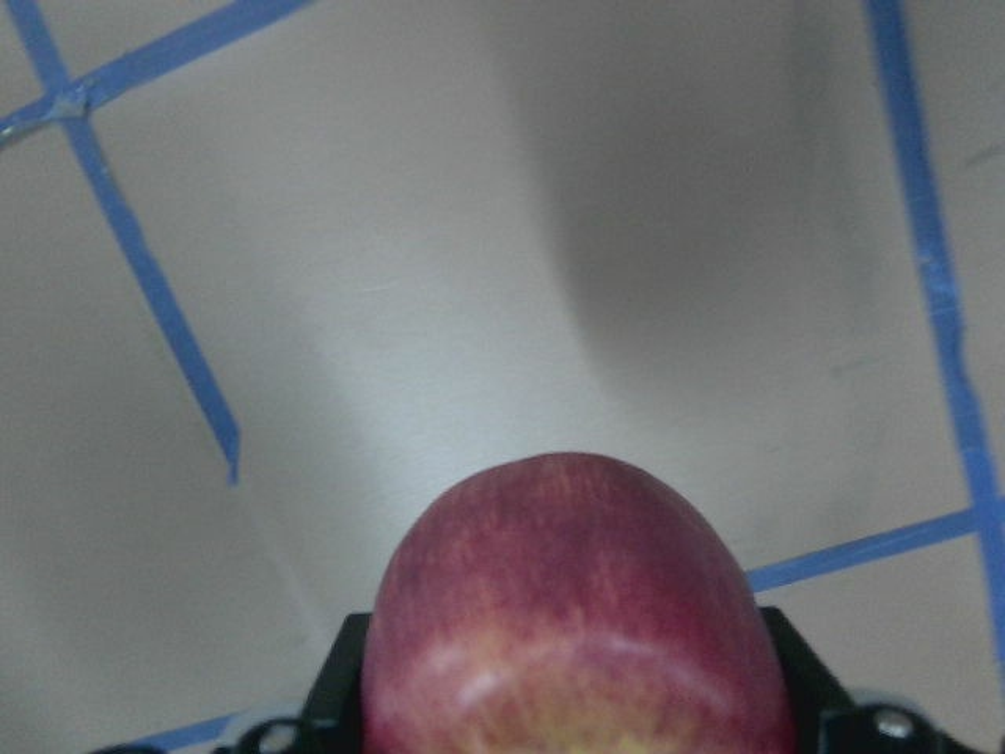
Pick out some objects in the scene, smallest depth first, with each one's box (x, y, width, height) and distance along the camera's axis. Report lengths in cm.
1. blue tape: [867, 0, 138, 693]; 21.3 cm
2. blue tape: [0, 0, 311, 484]; 23.4 cm
3. blue tape: [747, 509, 228, 83]; 25.9 cm

